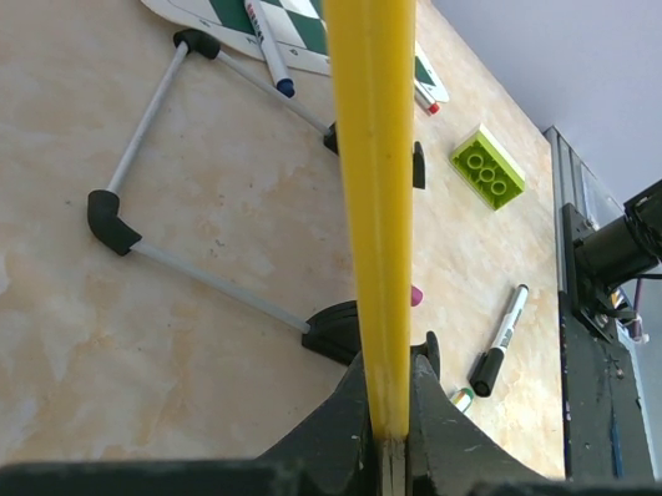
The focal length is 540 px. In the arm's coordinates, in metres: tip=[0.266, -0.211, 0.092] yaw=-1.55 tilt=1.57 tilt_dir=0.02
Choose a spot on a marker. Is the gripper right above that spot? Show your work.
Marker: pixel (274, 59)
Going straight down, the gripper lands at: (244, 462)
Error right in the image ~ -0.037 m (measured in the arm's xy plane; from this camera angle, the point appears right of the landing spot)
Error up in the image ~ 0.243 m
Image right, in the arm's axes = (cos(yaw), sin(yaw)) = (cos(-1.55), sin(-1.55)) = (0.021, -1.000)
Image up, in the arm's axes = (-sin(yaw), cos(yaw)) = (1.000, 0.021)
Move = error right * image right + error up * image up = -0.037 * (0.021, -1.000) + 0.243 * (1.000, 0.021) = (0.242, 0.042) m
Goal = tip + move = (0.266, -0.211) + (0.242, 0.042) = (0.508, -0.169) m
Distance to move = sqrt(0.242**2 + 0.042**2) = 0.246 m
Lined up (within 0.02 m)? 0.246 >= 0.02, so no
